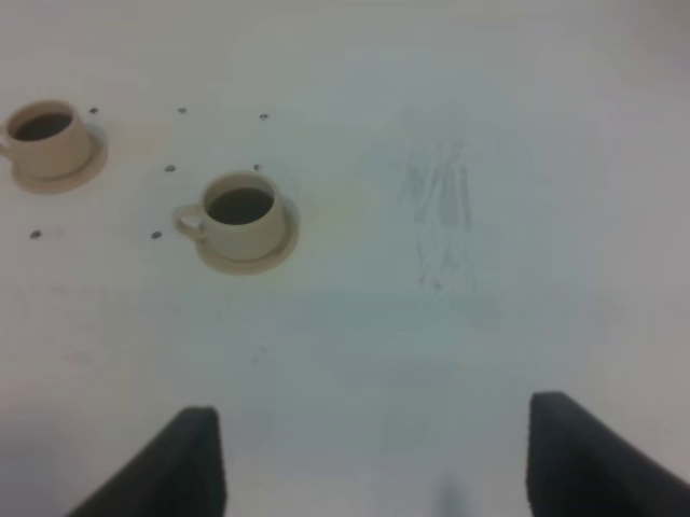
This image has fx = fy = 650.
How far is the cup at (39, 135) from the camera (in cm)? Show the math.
Real span ≈ 6.3 cm
Edge pixels: (25, 105), (59, 176)
Apparent span = √((59 − 25)² + (176 − 105)²) = 79 px
Depth = focal length × real span ÷ apparent span = 650 × 6.3 ÷ 79 = 51.8 cm
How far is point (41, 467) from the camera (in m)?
0.366
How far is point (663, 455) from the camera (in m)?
0.356
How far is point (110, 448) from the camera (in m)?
0.372
